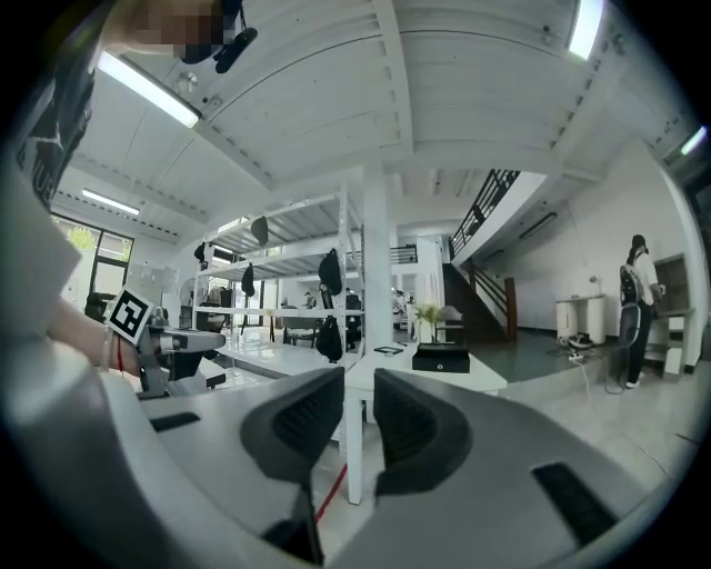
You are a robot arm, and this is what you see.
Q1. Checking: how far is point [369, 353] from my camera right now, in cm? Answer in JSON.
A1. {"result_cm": 97.3}

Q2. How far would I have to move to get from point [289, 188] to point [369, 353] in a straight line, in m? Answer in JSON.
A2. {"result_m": 2.216}

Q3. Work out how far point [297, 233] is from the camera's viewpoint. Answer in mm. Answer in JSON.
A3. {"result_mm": 1738}

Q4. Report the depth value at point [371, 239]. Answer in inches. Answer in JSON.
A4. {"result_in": 58.7}

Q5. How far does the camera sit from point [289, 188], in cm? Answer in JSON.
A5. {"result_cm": 195.9}

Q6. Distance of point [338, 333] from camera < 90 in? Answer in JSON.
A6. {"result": true}

